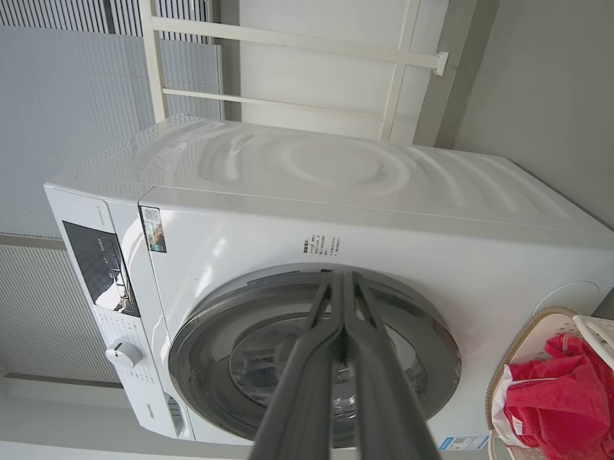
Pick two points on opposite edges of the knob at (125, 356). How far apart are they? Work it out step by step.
Actual size ~ 5.5 cm
Endpoints: (112, 343), (134, 365)
Apparent size = sqrt((134 - 112)**2 + (365 - 343)**2) = 31 px
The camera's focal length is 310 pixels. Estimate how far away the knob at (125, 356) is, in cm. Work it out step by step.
Depth = focal length * actual size / apparent size = 310 * 5.5 / 31 = 55.0 cm
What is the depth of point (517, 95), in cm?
78.3
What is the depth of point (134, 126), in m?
1.297
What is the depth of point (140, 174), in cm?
45.0
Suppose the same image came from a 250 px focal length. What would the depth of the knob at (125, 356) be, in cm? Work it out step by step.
Depth = focal length * actual size / apparent size = 250 * 5.5 / 31 = 44.4 cm
